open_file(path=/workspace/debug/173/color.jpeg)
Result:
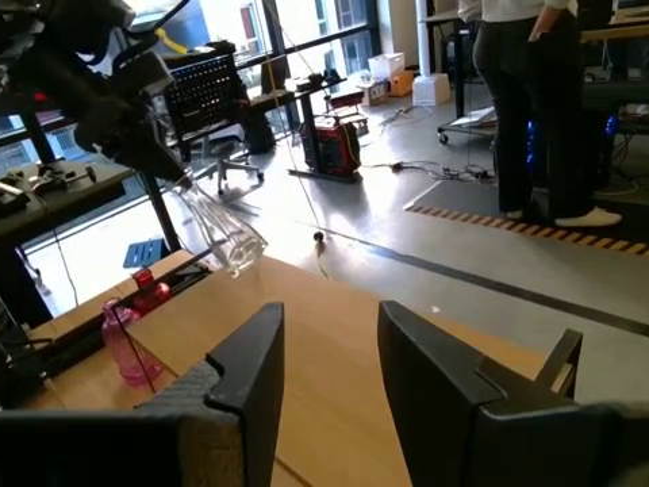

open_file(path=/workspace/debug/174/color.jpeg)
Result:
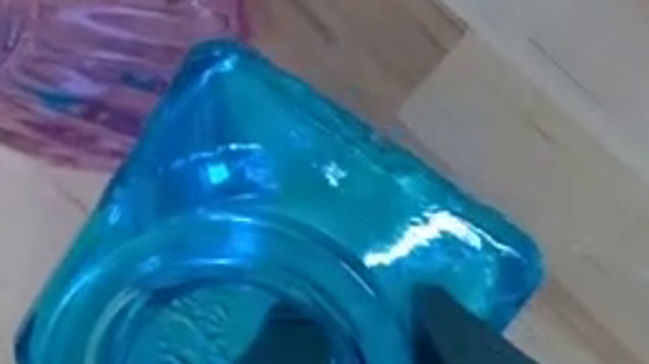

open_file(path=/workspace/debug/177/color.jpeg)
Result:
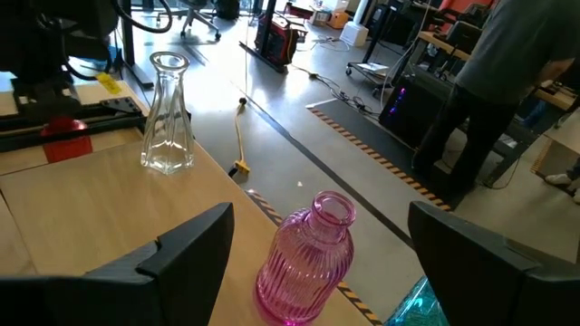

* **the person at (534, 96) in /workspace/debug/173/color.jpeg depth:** 1.997 m
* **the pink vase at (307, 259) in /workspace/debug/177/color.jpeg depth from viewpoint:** 0.202 m
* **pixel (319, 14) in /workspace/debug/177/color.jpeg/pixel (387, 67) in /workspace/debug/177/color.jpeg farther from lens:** pixel (319, 14) in /workspace/debug/177/color.jpeg
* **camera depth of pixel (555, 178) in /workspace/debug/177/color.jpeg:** 2.913 m
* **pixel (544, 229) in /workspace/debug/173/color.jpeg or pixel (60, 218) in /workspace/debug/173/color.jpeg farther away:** pixel (544, 229) in /workspace/debug/173/color.jpeg
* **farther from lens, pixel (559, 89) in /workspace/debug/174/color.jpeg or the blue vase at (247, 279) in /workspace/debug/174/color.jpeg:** pixel (559, 89) in /workspace/debug/174/color.jpeg
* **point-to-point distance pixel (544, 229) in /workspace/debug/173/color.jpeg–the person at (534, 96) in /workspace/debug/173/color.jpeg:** 0.710 m
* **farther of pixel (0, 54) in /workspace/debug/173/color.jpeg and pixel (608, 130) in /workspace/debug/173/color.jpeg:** pixel (608, 130) in /workspace/debug/173/color.jpeg
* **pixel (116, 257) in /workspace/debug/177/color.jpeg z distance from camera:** 0.255 m
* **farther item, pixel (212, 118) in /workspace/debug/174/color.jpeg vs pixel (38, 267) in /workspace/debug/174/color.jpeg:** pixel (38, 267) in /workspace/debug/174/color.jpeg
